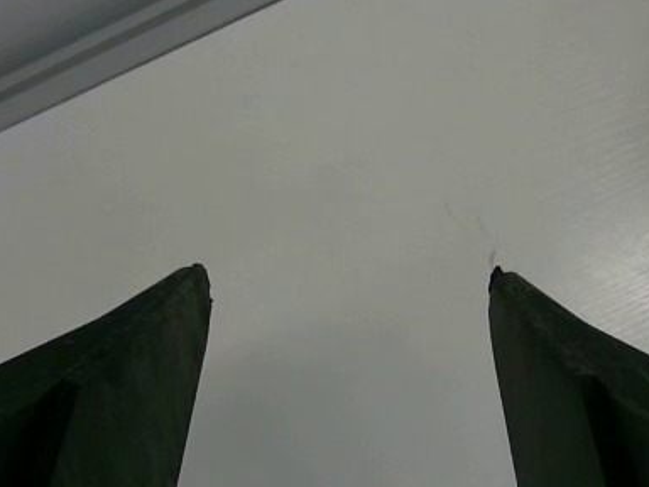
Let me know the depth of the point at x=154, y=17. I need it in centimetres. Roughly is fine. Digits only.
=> 48
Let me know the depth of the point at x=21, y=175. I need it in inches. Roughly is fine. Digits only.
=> 19
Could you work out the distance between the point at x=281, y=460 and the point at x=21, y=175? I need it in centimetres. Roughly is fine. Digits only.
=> 27
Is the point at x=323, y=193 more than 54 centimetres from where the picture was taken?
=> No.
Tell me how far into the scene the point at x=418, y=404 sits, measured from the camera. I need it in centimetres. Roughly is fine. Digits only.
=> 39
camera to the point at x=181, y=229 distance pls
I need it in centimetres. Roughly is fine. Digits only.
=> 44
